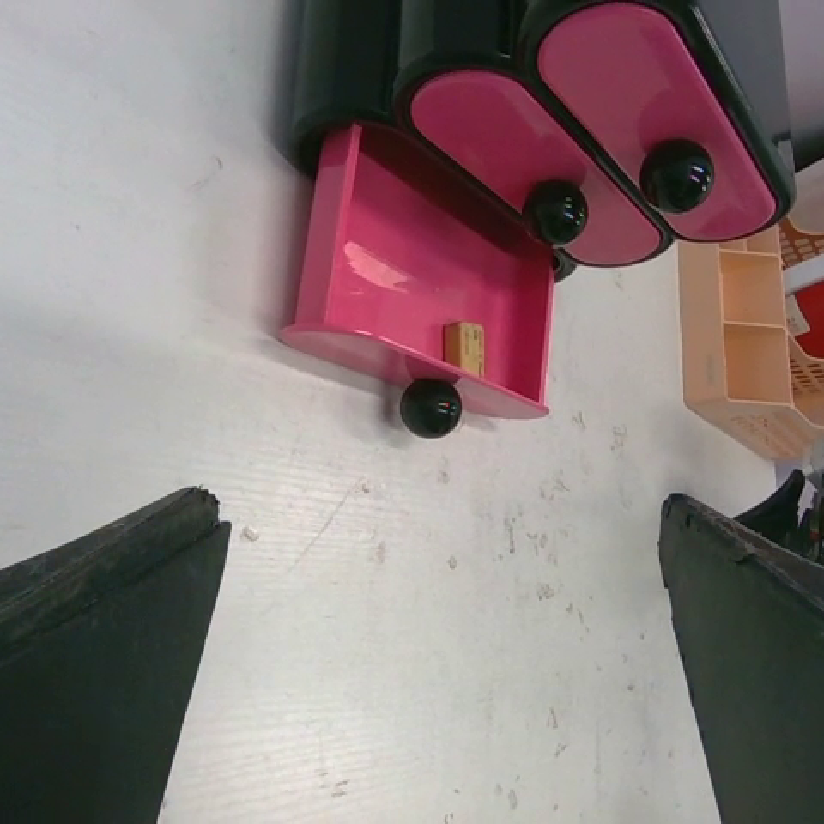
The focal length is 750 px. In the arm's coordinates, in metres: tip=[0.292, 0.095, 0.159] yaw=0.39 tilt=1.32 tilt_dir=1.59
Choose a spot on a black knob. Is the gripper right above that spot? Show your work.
Black knob: at (677, 179)
Where the gripper would land: (57, 537)
Error right in the picture ≈ 0.153 m
Error up in the picture ≈ 0.149 m
Picture right, in the arm's axes = (cos(yaw), sin(yaw)) = (cos(0.39), sin(0.39)) = (0.925, 0.380)
Picture up, in the arm's axes = (-sin(yaw), cos(yaw)) = (-0.380, 0.925)
Move = error right × picture right + error up × picture up = 0.153 × (0.925, 0.380) + 0.149 × (-0.380, 0.925) = (0.085, 0.196) m
Goal = tip + move = (0.292, 0.095) + (0.085, 0.196) = (0.377, 0.291) m
Length of the move = √(0.085² + 0.196²) = 0.214 m
Lined up (within 0.02 m)? 0.214 ≥ 0.02, so no
